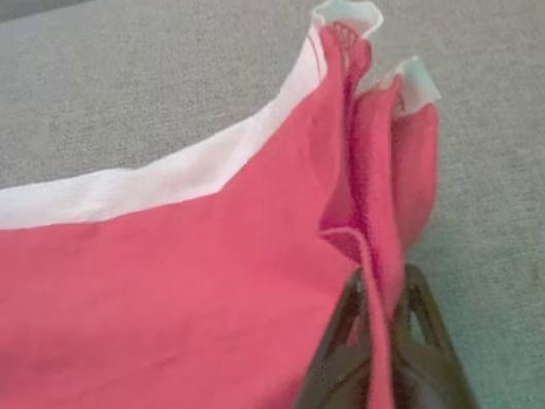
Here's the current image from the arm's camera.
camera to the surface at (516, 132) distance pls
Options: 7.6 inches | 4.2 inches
7.6 inches
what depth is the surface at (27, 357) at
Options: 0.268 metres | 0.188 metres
0.188 metres
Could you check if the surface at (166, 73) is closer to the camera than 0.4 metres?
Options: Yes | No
Yes
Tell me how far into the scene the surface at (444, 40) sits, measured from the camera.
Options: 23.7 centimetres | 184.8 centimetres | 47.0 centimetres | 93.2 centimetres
23.7 centimetres
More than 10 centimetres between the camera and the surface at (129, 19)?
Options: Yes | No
Yes
